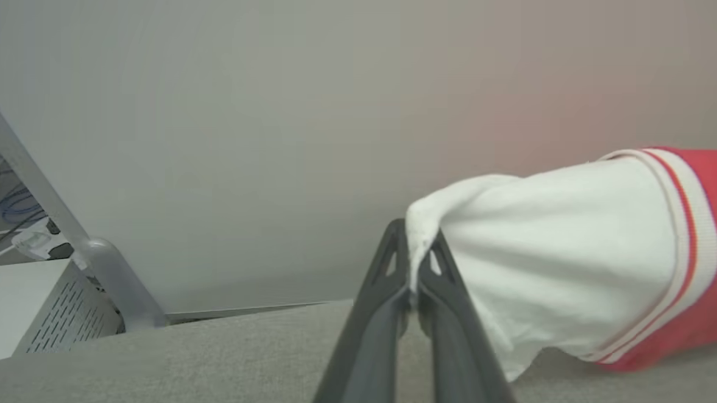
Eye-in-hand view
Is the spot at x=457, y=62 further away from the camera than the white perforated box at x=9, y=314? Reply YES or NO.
NO

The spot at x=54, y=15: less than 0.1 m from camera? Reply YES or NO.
NO

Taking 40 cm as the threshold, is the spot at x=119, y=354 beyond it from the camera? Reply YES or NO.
NO

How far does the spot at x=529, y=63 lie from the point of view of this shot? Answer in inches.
approximately 12.5 in

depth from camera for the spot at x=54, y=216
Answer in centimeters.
approximately 43.0 cm

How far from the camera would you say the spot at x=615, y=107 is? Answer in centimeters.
approximately 34.2 cm

